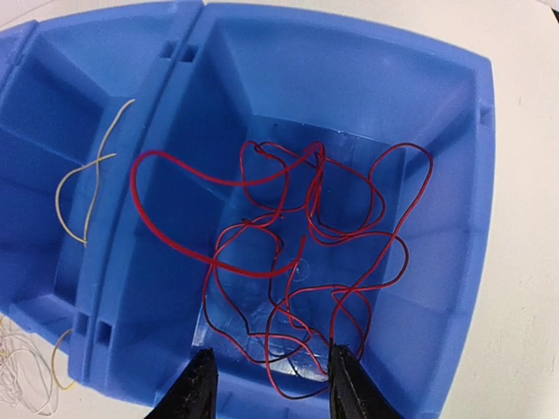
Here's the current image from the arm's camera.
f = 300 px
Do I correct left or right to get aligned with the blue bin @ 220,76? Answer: Left for the blue bin @ 220,76.
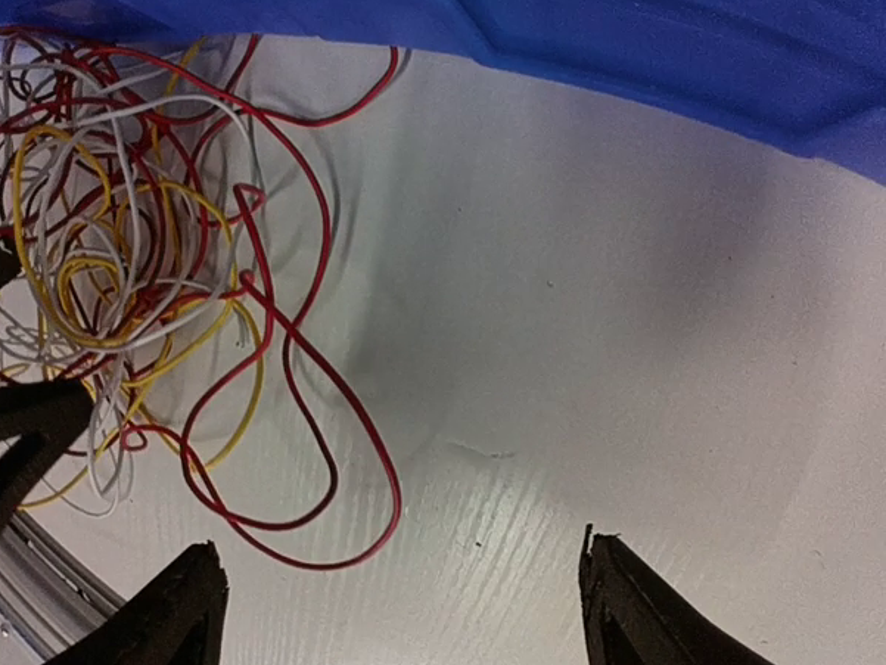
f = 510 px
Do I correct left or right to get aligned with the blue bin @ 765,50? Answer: Right for the blue bin @ 765,50.
